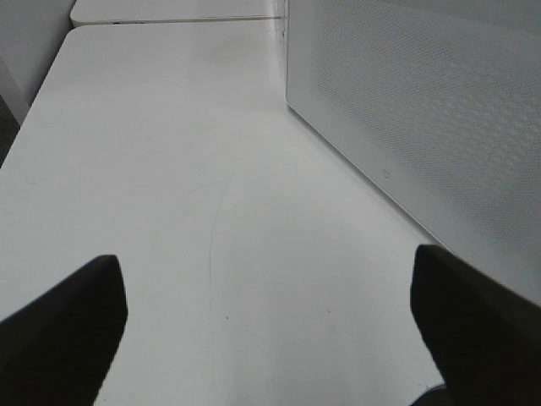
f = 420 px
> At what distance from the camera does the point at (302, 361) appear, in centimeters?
Estimated at 33.9 cm.
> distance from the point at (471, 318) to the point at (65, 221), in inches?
That's roughly 17.0 in.
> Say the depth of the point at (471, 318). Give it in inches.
About 3.6 in.
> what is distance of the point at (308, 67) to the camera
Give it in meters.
Depth: 0.477 m.
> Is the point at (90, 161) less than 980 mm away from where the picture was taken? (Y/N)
Y
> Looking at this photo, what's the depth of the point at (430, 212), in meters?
I'd estimate 0.405 m.
